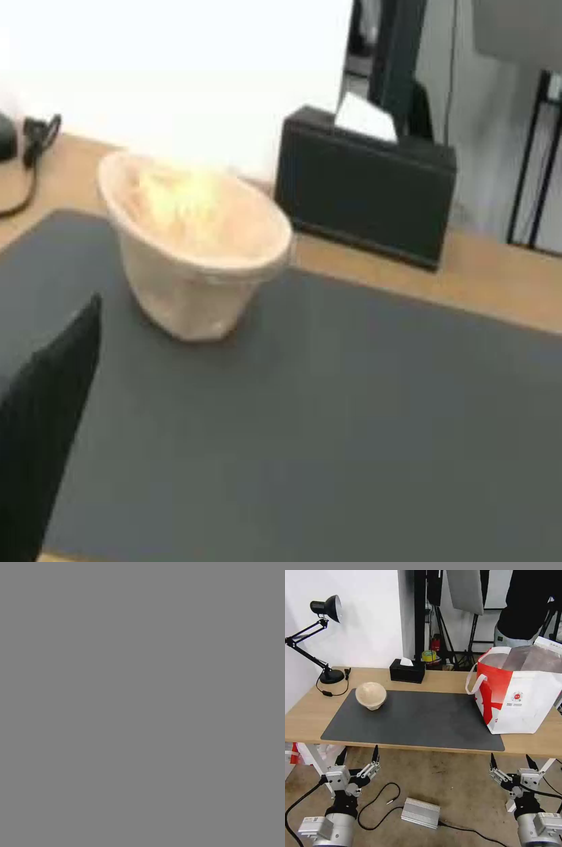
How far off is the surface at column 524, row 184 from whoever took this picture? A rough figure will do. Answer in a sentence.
From where the picture was taken, the surface at column 524, row 184 is about 111 inches away.
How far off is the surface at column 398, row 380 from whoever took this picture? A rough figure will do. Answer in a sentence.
From the lens, the surface at column 398, row 380 is about 21 inches away.
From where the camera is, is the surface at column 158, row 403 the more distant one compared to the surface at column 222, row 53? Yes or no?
no
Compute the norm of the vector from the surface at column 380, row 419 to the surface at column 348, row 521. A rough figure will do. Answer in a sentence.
The distance separating the surface at column 380, row 419 and the surface at column 348, row 521 is roughly 4 inches.
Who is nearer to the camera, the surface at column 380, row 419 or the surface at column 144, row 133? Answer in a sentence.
Between the surface at column 144, row 133 and the surface at column 380, row 419, the nearer to the camera turns out to be the surface at column 380, row 419.
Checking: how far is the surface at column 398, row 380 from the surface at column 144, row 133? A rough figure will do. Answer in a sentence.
distance from the surface at column 398, row 380 to the surface at column 144, row 133 is roughly 20 inches
